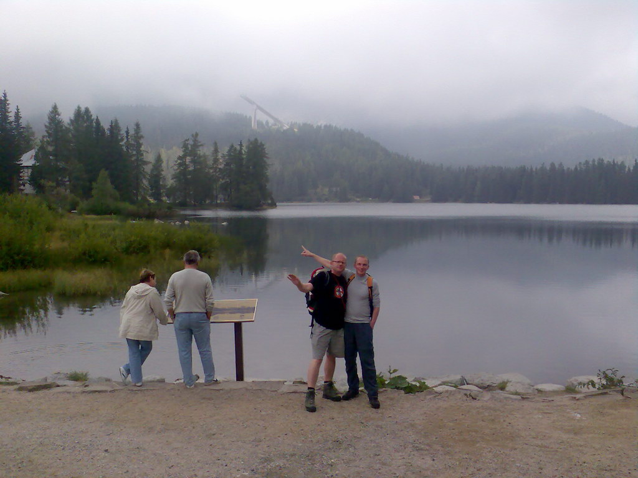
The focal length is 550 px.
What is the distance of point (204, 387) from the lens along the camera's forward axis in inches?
312

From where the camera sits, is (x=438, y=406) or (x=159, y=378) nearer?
(x=438, y=406)

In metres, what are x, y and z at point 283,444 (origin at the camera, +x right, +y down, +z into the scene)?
(-0.37, 2.18, 5.86)

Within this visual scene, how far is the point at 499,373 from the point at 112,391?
7890 millimetres

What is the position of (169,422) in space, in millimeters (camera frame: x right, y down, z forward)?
(-1761, 2156, 6480)

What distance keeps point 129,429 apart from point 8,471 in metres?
1.36

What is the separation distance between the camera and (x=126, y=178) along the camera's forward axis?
7544cm

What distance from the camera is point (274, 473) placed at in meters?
5.20

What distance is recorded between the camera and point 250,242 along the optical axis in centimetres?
4306

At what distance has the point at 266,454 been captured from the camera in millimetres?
5570

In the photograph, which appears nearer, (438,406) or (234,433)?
(234,433)

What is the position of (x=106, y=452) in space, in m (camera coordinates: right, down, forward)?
(-2.14, 2.15, 5.54)

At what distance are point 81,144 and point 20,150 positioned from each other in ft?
31.3

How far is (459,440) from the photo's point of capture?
6023mm

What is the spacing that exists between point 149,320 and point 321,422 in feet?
10.3

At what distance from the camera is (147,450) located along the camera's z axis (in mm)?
5617

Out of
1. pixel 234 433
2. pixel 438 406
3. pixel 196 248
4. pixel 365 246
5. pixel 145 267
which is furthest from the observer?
pixel 365 246

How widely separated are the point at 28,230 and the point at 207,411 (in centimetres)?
1928

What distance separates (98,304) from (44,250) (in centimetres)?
634

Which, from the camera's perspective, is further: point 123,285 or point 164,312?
point 123,285

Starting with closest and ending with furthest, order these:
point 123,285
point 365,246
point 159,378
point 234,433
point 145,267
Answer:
point 234,433, point 159,378, point 123,285, point 145,267, point 365,246

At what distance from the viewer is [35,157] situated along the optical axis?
7675 centimetres

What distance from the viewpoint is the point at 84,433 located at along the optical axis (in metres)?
6.05
